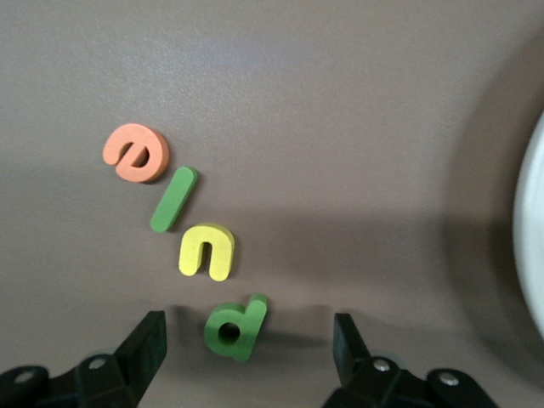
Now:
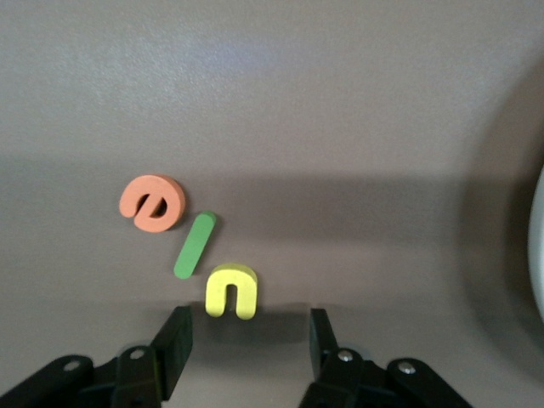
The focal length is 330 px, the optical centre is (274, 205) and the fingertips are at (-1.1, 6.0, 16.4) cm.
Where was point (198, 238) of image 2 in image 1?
[177, 191]
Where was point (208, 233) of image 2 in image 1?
[187, 187]
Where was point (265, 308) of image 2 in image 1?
[243, 275]
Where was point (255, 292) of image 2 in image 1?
[230, 253]
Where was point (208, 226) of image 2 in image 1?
[188, 180]
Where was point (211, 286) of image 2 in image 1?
[185, 242]
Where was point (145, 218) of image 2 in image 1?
[127, 167]
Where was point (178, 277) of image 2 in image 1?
[154, 231]
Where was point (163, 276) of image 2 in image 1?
[140, 233]
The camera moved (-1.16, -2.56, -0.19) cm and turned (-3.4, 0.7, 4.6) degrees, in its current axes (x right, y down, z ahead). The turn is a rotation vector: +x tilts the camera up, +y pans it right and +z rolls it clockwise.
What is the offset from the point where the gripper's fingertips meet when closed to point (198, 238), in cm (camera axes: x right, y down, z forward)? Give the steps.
Same point in image 1: (177, 191)
Lens distortion: small
Corrected for the turn = (177, 191) rotated by (3.4, -0.7, -4.6) degrees = (171, 179)
Disparity in y = 179 − 238 = -59 px
Pixels from centre = 179 − 205 = -26 px
Depth = (focal length × move down − pixels from centre × move ahead) ÷ disparity = (330 × (-2.56) − (-26) × (-0.19)) ÷ (-59) = (-844.8 − 4.94) ÷ (-59) = -849.74 ÷ (-59) = 14.4 cm
Right of the camera = (x − centre x) × depth ÷ focal length = (198 − 274) × 14.4 ÷ 330 = -3.3 cm
Down from the camera = (y − centre y) × depth ÷ focal length = (238 − 205) × 14.4 ÷ 330 = 1.4 cm
From the fingertips = (right, down, depth) − fingertips = (-3.3, 1.4, 14.4) − (-1.1, 6.0, 16.4) = (-2.2, -4.6, -2.0) cm
Is that point where the fingertips would close? no
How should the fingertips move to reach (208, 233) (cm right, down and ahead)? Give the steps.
Same point in image 1: (187, 187)
Lens distortion: small
Corrected for the turn = (187, 187) rotated by (3.4, -0.7, -4.6) degrees = (180, 174)
Disparity in y = 174 − 233 = -59 px
Pixels from centre = 174 − 205 = -31 px
Depth = (focal length × move down − pixels from centre × move ahead) ÷ disparity = (330 × (-2.56) − (-31) × (-0.19)) ÷ (-59) = (-844.8 − 5.89) ÷ (-59) = -850.69 ÷ (-59) = 14.4 cm
Right of the camera = (x − centre x) × depth ÷ focal length = (208 − 274) × 14.4 ÷ 330 = -2.9 cm
Down from the camera = (y − centre y) × depth ÷ focal length = (233 − 205) × 14.4 ÷ 330 = 1.2 cm
From the fingertips = (right, down, depth) − fingertips = (-2.9, 1.2, 14.4) − (-1.1, 6.0, 16.4) = (-1.8, -4.8, -2.0) cm
Is that point where the fingertips would close? no
